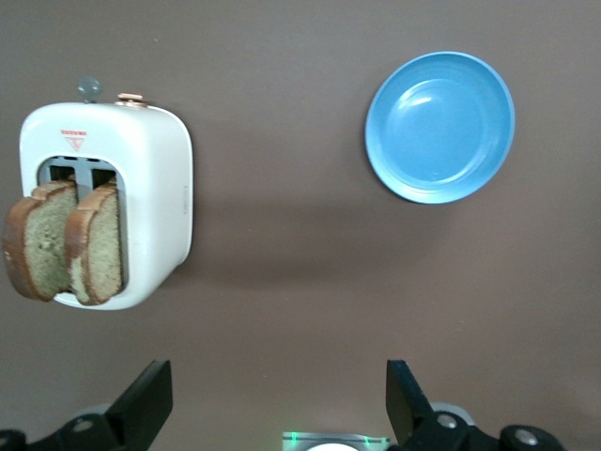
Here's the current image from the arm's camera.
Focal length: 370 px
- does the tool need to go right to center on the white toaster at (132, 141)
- No.
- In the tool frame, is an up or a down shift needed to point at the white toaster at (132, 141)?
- It's up.
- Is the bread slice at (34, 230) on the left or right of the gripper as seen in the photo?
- Left, that's it.
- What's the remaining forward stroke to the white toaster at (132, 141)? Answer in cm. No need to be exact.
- Around 21 cm to go.
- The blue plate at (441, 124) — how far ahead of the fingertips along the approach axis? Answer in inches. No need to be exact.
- Around 14 in forward.
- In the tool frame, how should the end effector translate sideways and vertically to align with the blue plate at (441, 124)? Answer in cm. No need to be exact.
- Move 20 cm right and 18 cm up.
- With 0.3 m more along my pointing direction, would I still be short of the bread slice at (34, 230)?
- No.
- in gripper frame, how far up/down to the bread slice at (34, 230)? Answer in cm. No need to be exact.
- Move 5 cm up.
